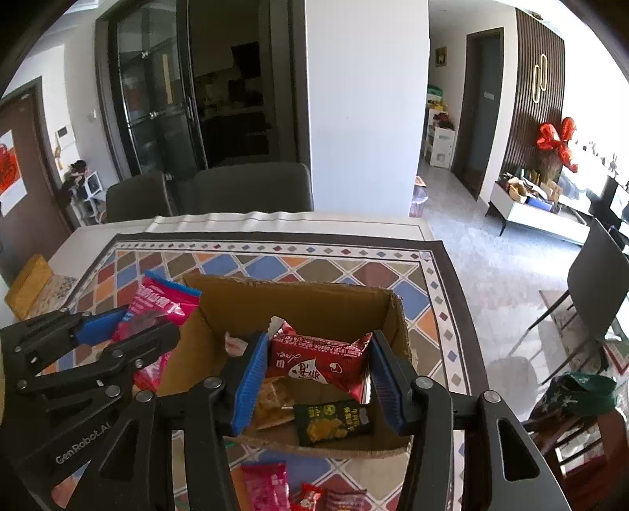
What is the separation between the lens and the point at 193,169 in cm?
144.1

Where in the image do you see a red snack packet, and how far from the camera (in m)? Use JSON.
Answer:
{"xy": [319, 358], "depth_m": 0.103}

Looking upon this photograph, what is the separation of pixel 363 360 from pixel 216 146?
3.644m

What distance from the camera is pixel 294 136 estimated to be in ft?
4.137

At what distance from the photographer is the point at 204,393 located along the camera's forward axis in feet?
0.220

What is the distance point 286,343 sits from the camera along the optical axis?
4.25 inches

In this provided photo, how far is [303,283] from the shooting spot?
233 millimetres

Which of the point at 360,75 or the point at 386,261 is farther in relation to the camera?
the point at 360,75

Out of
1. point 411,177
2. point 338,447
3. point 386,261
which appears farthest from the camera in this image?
point 411,177

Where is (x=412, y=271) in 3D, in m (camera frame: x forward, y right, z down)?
(0.452, 0.185, 0.001)

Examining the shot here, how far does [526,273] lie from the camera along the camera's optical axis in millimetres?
1442

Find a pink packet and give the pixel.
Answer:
[263, 488]

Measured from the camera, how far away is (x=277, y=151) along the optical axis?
1.444 meters

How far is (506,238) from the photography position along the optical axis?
176.2cm

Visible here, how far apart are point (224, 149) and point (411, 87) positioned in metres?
2.931

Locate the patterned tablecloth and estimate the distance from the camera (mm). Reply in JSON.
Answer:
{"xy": [275, 263], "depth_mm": 478}

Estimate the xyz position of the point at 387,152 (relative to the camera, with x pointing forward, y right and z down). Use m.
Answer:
(1.159, 0.374, -0.637)

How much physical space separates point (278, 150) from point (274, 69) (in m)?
0.555

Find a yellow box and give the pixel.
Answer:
[28, 287]

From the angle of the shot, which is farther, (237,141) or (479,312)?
(237,141)

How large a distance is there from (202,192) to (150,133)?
1.318 meters

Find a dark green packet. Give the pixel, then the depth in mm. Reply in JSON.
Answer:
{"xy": [334, 423], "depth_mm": 247}
